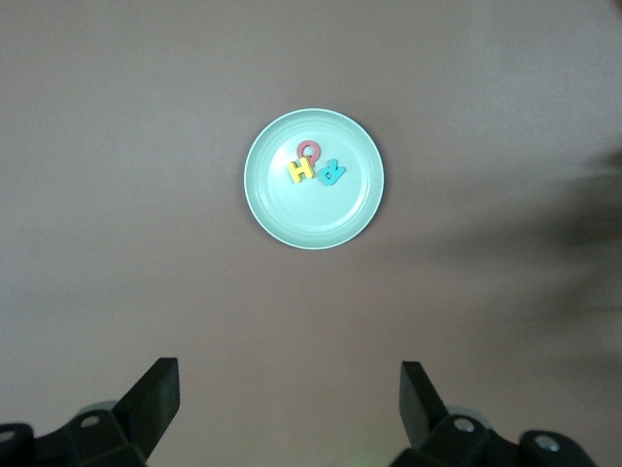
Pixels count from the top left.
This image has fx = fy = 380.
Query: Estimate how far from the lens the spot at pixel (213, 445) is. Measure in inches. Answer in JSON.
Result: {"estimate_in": 26.0}
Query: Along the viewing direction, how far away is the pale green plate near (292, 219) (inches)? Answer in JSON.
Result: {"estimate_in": 22.4}
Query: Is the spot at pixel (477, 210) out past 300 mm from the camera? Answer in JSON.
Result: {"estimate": true}
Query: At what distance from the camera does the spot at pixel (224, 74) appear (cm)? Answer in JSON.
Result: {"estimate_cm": 53.7}
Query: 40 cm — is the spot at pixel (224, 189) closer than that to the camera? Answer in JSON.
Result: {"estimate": false}
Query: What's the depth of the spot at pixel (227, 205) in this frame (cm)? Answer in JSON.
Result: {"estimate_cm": 57.5}
